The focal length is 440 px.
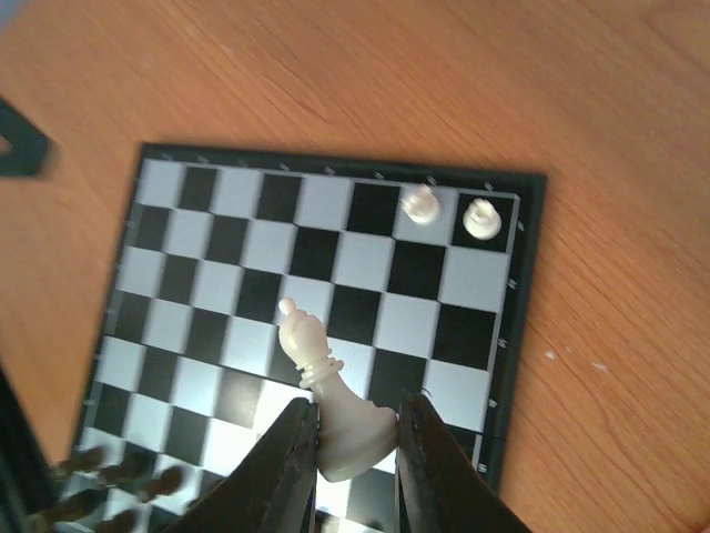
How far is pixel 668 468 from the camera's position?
8.38 inches

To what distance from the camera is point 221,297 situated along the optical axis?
28.0cm

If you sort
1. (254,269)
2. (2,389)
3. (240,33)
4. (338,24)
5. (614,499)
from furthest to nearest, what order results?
(2,389) > (240,33) > (338,24) > (254,269) > (614,499)

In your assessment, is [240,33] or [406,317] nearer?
[406,317]

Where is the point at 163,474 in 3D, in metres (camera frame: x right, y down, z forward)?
(-0.123, 0.133, 0.275)

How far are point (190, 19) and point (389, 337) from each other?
295mm

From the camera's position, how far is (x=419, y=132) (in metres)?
0.273

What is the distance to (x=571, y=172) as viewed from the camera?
244 mm

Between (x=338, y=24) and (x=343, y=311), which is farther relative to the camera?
(x=338, y=24)

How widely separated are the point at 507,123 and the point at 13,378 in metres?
0.413

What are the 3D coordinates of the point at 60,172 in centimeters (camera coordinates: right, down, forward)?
(-24.7, -7.8, 35.9)

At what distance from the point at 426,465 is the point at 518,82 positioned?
0.841 ft

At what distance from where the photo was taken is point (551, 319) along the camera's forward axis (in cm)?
23.7

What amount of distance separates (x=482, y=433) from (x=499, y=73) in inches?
8.22

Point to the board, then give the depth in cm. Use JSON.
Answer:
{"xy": [211, 278], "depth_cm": 28.4}

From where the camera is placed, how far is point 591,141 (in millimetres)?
243

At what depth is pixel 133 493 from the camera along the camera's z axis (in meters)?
0.282

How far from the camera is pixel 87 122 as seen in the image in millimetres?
358
